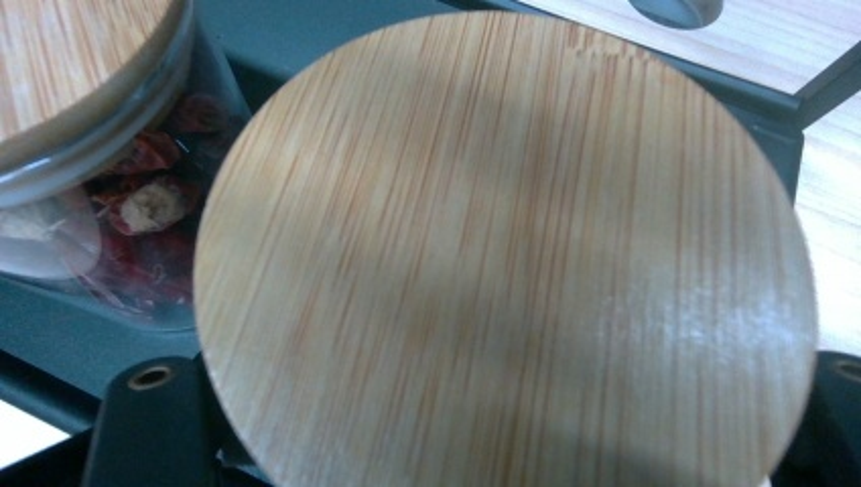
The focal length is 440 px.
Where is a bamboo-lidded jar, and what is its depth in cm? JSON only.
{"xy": [504, 252], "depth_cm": 4.5}
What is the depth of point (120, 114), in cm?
6.1
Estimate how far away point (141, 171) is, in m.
0.075
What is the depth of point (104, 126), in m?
0.060
